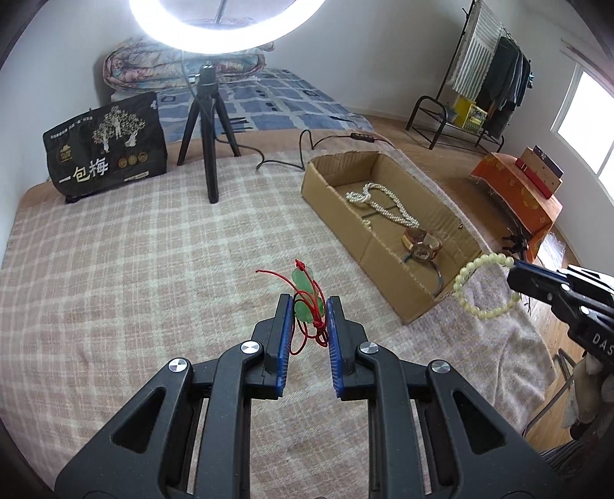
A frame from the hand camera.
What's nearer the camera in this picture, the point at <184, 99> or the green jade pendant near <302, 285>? the green jade pendant near <302, 285>
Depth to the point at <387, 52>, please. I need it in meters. about 1.329 meters
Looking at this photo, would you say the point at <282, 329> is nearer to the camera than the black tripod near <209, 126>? yes
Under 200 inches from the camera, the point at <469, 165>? yes
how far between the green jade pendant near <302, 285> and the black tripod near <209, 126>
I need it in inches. about 11.2 inches
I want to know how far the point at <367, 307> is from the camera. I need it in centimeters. about 26.5 centimeters
